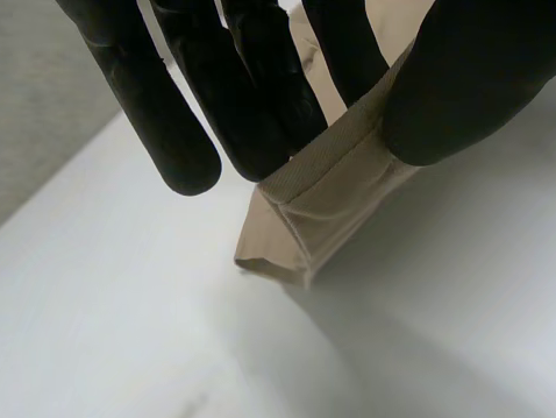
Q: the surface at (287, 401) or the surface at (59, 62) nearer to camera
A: I'd say the surface at (287, 401).
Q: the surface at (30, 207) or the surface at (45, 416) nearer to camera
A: I'd say the surface at (45, 416).
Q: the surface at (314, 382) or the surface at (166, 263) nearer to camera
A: I'd say the surface at (314, 382).
